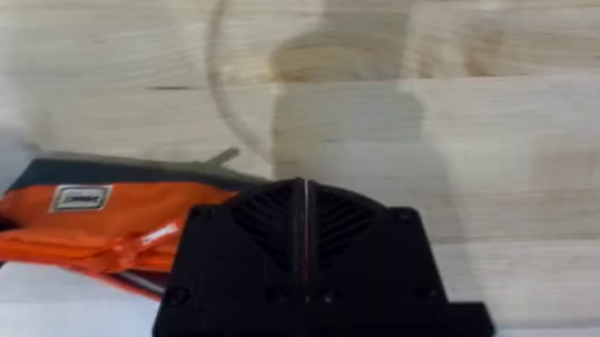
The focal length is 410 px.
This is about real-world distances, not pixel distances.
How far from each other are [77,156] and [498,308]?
37.4 centimetres

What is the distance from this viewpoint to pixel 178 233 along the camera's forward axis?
238 mm

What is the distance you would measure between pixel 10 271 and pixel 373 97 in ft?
1.11

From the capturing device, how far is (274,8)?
0.917 ft

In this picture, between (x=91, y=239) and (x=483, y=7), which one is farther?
(x=483, y=7)

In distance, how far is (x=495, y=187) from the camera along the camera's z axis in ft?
1.06

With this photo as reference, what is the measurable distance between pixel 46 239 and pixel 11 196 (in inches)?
2.76

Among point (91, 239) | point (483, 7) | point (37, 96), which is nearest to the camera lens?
point (91, 239)

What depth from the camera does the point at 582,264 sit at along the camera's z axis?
346mm

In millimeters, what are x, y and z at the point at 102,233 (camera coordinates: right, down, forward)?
(-115, 38, 239)

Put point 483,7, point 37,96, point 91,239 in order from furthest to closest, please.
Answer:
1. point 37,96
2. point 483,7
3. point 91,239

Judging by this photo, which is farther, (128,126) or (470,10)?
(128,126)

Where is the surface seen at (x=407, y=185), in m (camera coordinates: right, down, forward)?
(0.085, 0.013, 0.323)

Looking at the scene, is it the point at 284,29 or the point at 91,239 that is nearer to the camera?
the point at 91,239

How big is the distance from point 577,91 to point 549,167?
2.36 inches

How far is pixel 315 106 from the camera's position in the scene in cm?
30.2

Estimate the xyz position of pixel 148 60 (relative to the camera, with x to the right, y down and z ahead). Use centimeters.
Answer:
(-10.9, -7.8, 29.2)

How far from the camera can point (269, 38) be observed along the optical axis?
0.939 feet

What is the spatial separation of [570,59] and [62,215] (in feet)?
1.19

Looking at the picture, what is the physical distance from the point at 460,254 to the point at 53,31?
1.171 ft

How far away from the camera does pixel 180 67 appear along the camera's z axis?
0.29 meters

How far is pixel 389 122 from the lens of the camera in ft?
1.00

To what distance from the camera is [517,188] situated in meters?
0.32
